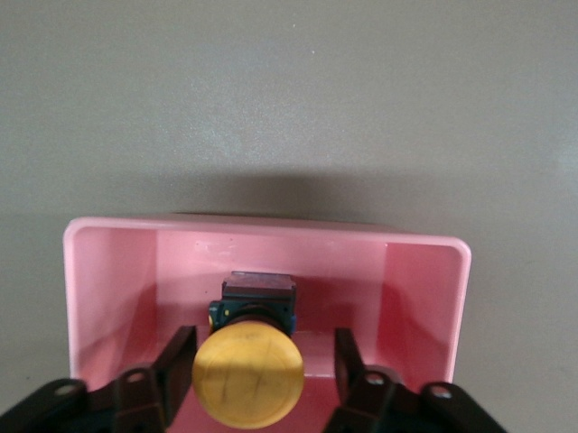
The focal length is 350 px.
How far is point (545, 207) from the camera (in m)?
0.200
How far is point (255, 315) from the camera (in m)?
0.138
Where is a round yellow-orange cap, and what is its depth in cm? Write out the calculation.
Location: (247, 365)
Edges: (192, 374), (303, 374)
Size in pixels = 303 - 192 = 111 px
True size ~ 3.8 cm
Depth = focal length * true size / size in pixels = 350 * 3.8 / 111 = 12.0 cm
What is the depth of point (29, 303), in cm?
19.3
